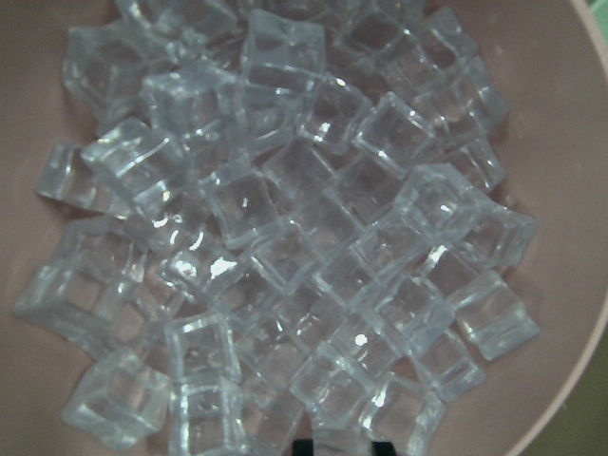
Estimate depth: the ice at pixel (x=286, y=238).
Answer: 16.1 centimetres
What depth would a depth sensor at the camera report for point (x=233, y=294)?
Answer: 15.9 centimetres
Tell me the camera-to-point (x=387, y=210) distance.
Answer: 16.3 centimetres
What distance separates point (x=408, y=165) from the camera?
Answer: 16.1 centimetres
